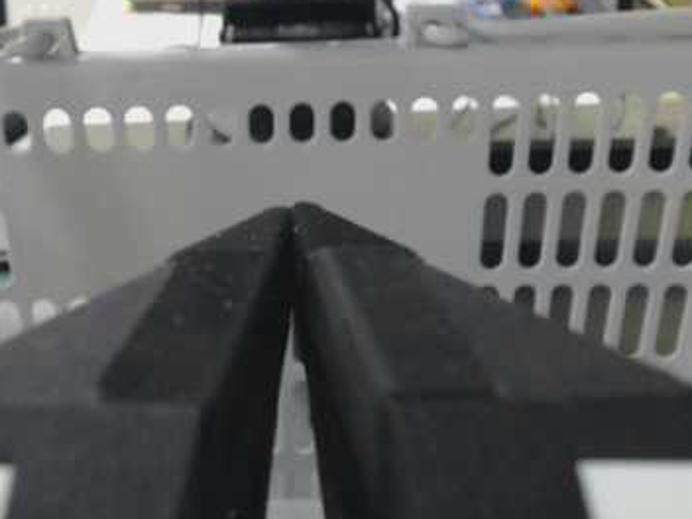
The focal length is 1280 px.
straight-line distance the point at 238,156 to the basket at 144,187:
1.3 in
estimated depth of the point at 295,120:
16.3 in
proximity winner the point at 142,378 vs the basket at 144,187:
the point at 142,378
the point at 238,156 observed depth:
16.3 in
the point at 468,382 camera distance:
3.6 in
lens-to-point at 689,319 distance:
18.1 in
